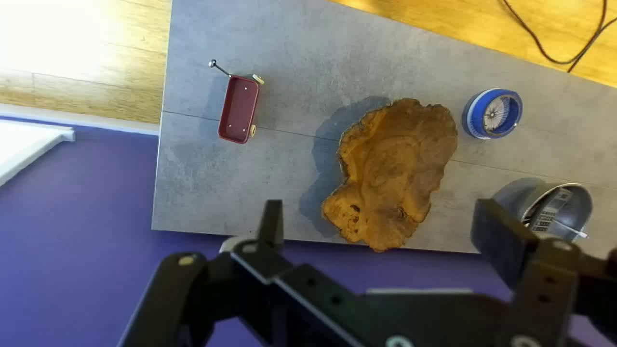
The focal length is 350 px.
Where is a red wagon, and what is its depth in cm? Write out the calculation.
Pixel: (238, 110)
Opposite edges: (224, 139), (236, 75)
Size in the image = √((236 − 224)² + (139 − 75)²) = 65 px
Actual size ≈ 10.3 cm
Depth = focal length × actual size ÷ size in the image = 350 × 10.3 ÷ 65 = 55.5 cm
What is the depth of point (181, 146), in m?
0.59
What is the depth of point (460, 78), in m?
0.67
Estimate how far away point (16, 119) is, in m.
0.99
